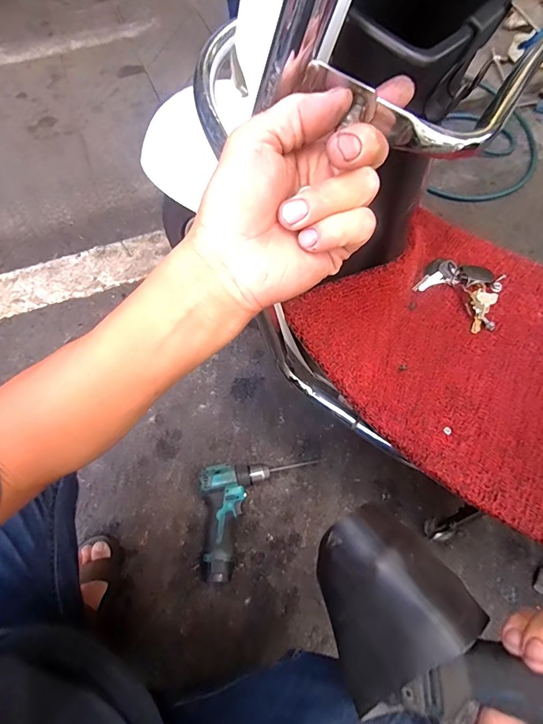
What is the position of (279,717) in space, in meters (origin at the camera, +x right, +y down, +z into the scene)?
(0.008, 0.323, 0.351)

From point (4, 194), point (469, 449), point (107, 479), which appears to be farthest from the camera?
point (4, 194)

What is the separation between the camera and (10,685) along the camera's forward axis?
0.826 ft

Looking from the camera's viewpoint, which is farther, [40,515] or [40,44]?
[40,44]

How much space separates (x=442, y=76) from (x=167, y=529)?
0.784 meters

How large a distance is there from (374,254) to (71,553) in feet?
1.805

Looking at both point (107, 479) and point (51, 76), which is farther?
point (51, 76)

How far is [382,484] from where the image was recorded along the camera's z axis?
79.3 centimetres

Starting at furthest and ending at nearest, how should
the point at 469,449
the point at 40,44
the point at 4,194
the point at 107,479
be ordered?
the point at 40,44
the point at 4,194
the point at 107,479
the point at 469,449

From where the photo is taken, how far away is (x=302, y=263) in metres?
0.217

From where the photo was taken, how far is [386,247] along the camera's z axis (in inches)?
19.76

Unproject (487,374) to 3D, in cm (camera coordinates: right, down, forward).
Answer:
(30.6, 1.7, 54.7)

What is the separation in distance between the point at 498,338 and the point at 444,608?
41.7cm

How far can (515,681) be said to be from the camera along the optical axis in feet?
0.835

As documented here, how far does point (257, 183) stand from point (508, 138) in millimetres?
1467

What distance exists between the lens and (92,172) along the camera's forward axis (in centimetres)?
124.6

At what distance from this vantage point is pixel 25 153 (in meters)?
1.300

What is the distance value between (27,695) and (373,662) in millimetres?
241

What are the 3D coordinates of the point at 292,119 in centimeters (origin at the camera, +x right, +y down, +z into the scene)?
(1.1, -12.7, 20.3)

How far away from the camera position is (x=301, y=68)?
20.7 cm

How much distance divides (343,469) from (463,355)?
1.172 ft

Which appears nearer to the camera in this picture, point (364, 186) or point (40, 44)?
point (364, 186)

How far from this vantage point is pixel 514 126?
4.218 feet
